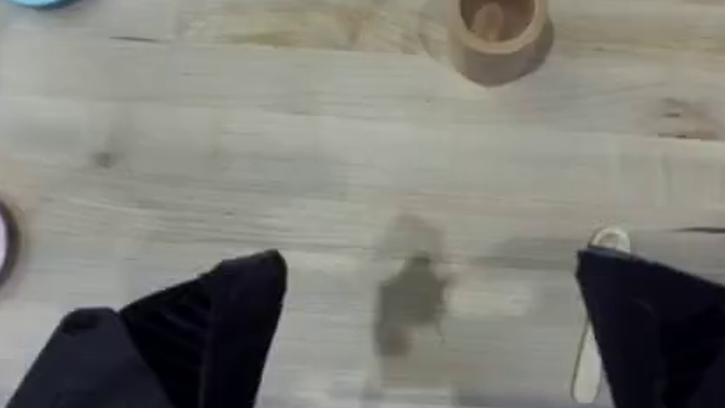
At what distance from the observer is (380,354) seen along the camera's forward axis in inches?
16.02

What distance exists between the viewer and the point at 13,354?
44.0cm

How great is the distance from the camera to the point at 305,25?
44.2 centimetres

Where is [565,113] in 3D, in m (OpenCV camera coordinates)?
(0.132, -0.059, 0.410)

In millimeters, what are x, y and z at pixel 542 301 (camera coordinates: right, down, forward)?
(114, 62, 397)

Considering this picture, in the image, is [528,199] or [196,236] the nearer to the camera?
[528,199]

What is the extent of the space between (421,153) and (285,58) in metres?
0.11

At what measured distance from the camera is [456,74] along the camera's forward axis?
16.66 inches

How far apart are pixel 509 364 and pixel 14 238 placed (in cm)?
33.4

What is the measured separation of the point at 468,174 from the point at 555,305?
0.327 ft

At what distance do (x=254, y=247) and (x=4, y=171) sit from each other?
0.18 m

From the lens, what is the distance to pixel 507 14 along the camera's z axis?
409mm

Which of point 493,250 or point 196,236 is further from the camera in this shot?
point 196,236

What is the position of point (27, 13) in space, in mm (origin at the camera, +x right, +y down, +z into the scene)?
(-229, -131, 470)

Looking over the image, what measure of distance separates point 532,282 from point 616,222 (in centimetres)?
6.6

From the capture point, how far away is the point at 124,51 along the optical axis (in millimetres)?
457

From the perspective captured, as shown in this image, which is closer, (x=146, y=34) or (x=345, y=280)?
(x=345, y=280)

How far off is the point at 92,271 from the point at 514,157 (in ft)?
0.94

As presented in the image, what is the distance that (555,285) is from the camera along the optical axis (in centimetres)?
39.7

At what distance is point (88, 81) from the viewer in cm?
45.7

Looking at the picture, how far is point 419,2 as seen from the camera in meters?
0.43
